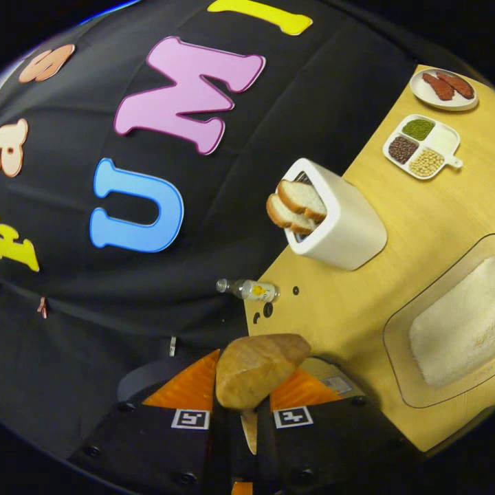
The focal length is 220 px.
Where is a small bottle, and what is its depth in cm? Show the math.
Pixel: (253, 291)
Endpoints: (216, 285), (278, 294)
Size in the image = sqrt((278 - 216)**2 + (294 - 285)**2) = 63 px
Real size ~ 19.5 cm
Distance from the camera = focal length * real size / size in the image = 220 * 19.5 / 63 = 68.1 cm
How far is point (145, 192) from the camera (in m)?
0.588
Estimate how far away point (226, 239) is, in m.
0.735
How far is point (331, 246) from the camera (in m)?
0.340
